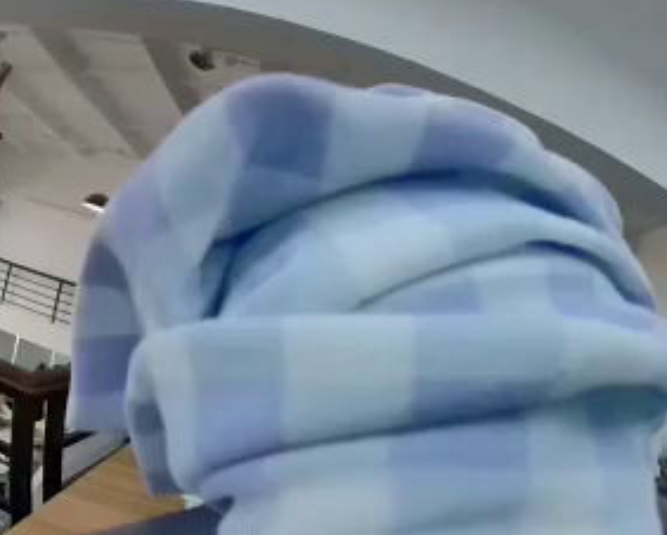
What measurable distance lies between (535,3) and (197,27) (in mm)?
1249

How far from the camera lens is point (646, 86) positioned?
108.2 cm

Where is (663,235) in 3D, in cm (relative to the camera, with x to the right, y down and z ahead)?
(331.0, -43.3, 263.8)

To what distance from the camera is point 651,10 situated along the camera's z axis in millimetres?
1185

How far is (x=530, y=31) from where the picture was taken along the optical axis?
1081 millimetres

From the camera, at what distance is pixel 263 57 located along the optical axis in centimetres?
120.1

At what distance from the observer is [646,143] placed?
3.354 ft

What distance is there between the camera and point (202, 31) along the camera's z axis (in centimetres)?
113.9

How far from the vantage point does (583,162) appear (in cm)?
109.6

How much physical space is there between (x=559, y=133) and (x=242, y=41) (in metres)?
1.110

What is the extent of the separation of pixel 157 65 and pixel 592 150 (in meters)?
4.355

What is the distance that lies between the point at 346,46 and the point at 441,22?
0.340 m

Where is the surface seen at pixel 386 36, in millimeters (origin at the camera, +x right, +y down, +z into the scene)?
(128, -723, 1028)

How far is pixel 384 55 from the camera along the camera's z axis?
40.53 inches

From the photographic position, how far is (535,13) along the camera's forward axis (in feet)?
3.624

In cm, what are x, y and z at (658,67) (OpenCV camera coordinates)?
(142.5, -102.3, 111.6)
